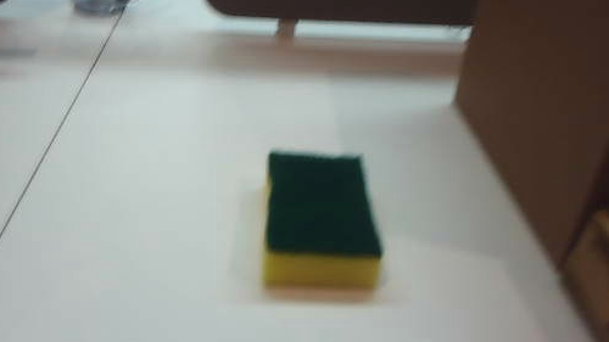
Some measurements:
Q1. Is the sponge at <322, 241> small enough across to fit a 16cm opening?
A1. yep

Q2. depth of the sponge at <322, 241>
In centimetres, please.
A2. 32.8

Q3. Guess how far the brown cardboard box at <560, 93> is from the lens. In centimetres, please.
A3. 36.1

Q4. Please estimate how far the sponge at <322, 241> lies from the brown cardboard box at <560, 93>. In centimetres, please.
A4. 18.5

